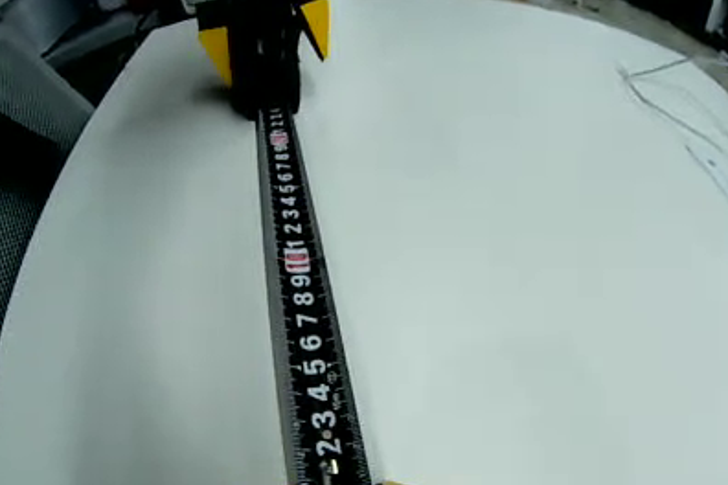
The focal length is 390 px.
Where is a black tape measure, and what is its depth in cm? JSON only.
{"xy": [317, 395], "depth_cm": 13.5}
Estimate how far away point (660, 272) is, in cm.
17.2
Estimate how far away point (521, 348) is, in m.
0.15
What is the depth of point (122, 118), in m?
0.27
